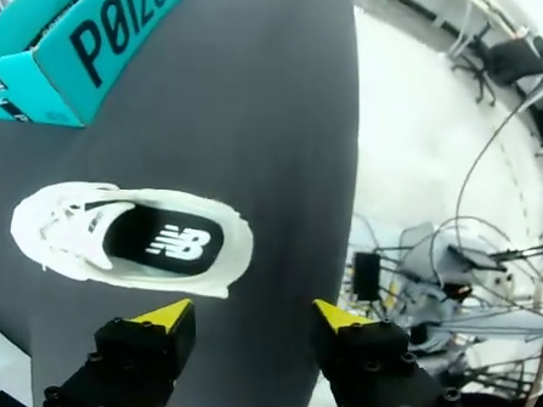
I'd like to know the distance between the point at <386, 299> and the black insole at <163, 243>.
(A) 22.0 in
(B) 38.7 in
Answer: B
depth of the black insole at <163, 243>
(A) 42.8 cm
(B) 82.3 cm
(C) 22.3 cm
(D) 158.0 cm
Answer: C
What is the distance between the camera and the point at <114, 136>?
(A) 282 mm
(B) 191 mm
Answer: A
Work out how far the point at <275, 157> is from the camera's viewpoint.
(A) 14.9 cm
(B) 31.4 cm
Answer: B
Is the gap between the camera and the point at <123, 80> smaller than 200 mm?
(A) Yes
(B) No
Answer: B
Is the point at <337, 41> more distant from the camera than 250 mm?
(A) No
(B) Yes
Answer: B
